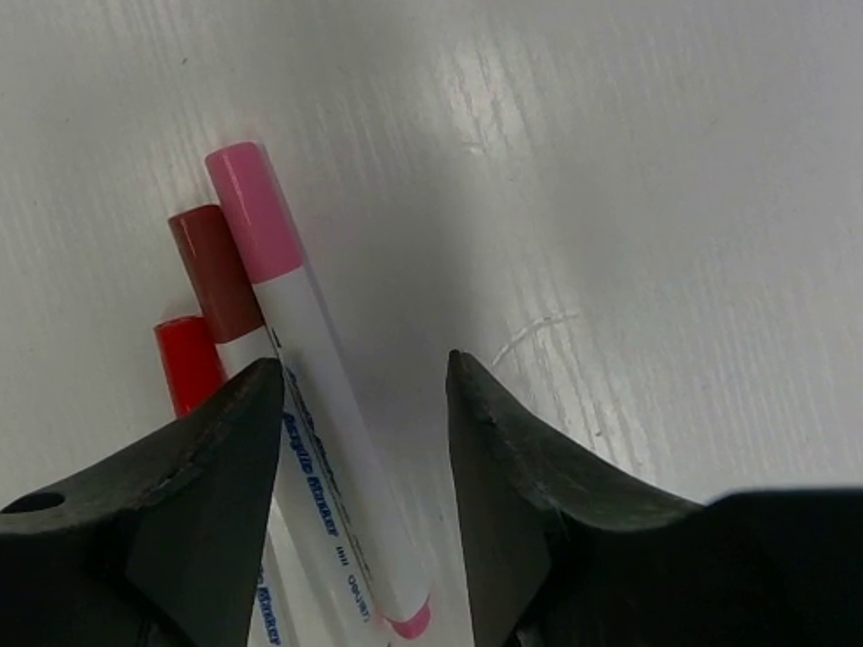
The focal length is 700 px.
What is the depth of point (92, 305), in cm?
16.5
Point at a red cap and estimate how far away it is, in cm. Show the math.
Position in the image: (192, 363)
Edge pixels: (164, 371), (216, 358)
Size in the image = sqrt((216 - 164)^2 + (371 - 358)^2) = 54 px
Physical size ≈ 1.2 cm
Distance = focal length * physical size / size in the image = 700 * 1.2 / 54 = 15.6 cm
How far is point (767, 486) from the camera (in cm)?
16.8
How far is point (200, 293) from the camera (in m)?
0.154
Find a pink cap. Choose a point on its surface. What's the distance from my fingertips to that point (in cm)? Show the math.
Where the fingertips would meet: pixel (363, 370), depth ≈ 14.9 cm
Pink cap: pixel (249, 195), depth ≈ 15.0 cm
Forward = object depth - fingertip depth = 15.0 - 14.9 = 0.1 cm
Right of the fingertips ≈ -2.5 cm
Down from the fingertips ≈ -3.8 cm
Straight-line distance = sqrt(forward^2 + right^2 + down^2) = sqrt(0.1^2 + (-2.5)^2 + (-3.8)^2) = 4.5 cm
